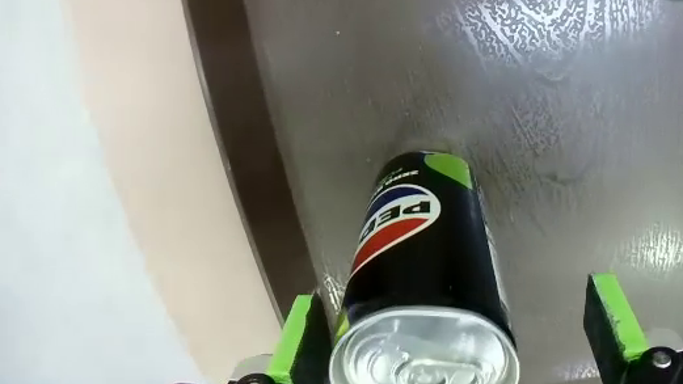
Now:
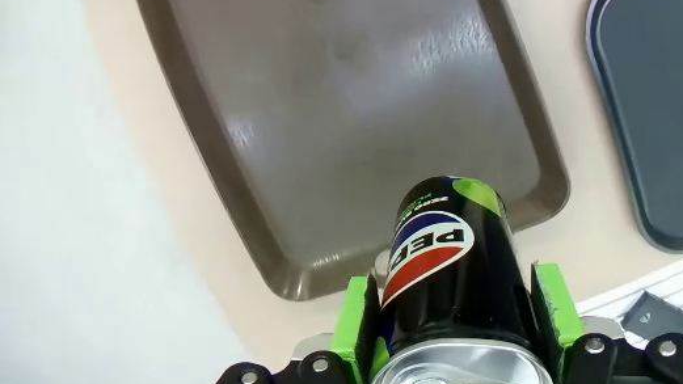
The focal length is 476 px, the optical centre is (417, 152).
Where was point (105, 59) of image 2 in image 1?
[89, 61]
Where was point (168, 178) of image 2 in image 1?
[186, 282]
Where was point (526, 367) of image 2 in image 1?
moved
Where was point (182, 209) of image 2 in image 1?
[205, 325]
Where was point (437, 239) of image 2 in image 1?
moved
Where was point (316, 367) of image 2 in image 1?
on the gripper
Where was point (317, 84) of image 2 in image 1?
[504, 212]
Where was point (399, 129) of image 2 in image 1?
hidden
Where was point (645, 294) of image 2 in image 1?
out of view
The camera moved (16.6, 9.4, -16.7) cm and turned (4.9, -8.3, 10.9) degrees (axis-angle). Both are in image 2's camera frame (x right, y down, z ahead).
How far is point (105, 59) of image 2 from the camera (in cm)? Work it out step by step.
Same point in image 1: (89, 61)
Lens distortion: too large to triangulate
Depth by eye ~ 39.8 cm
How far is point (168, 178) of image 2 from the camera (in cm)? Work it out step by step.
Same point in image 1: (186, 282)
Lens distortion: too large to triangulate
Depth by eye ~ 42.7 cm
